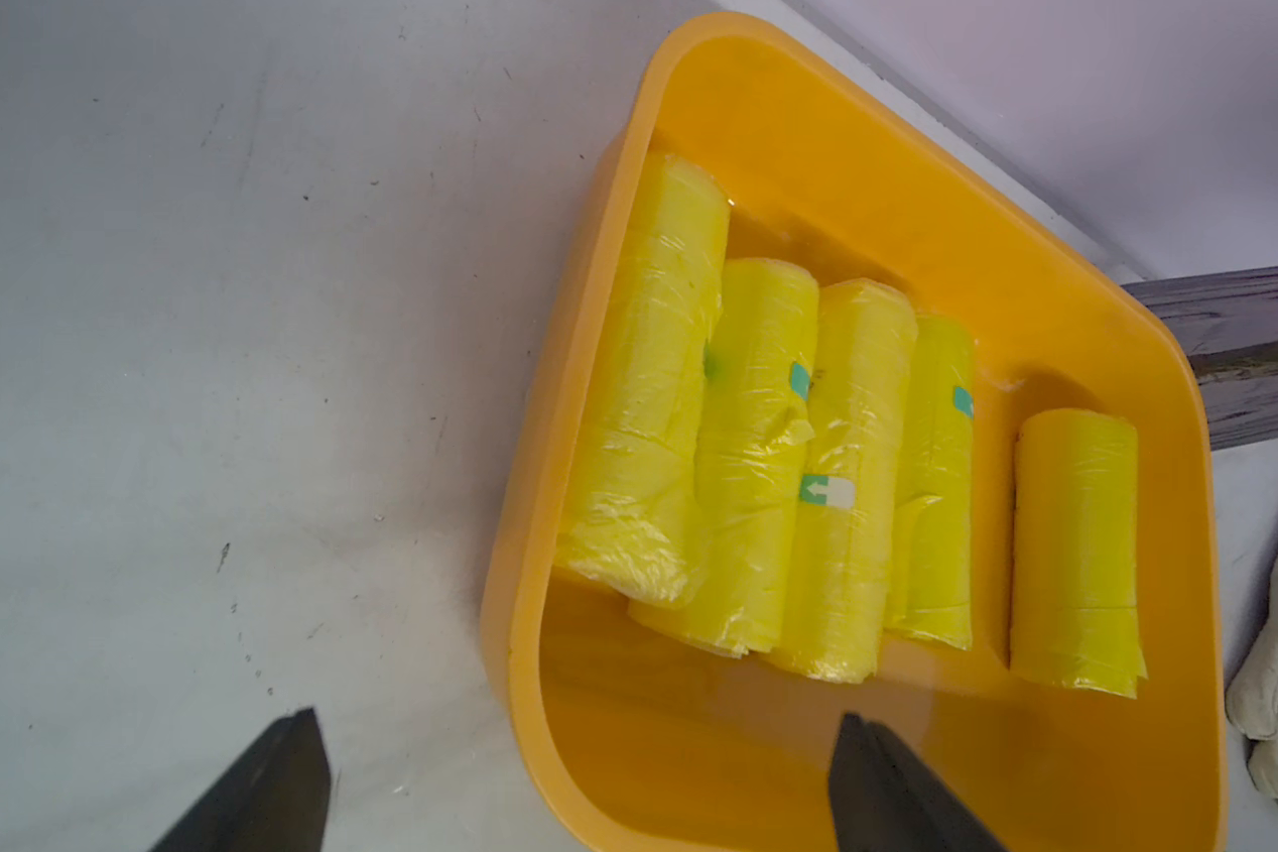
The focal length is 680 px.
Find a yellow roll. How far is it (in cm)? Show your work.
Position in the image: (1074, 564)
Edge pixels: (1078, 409), (1078, 687)
Size in pixels = 687 - 409 = 278 px
True size: about 12.6 cm
Depth = focal length * true size / size in pixels = 680 * 12.6 / 278 = 30.8 cm
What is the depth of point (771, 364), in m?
0.238
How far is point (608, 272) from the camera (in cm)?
18.8
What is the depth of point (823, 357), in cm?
25.9
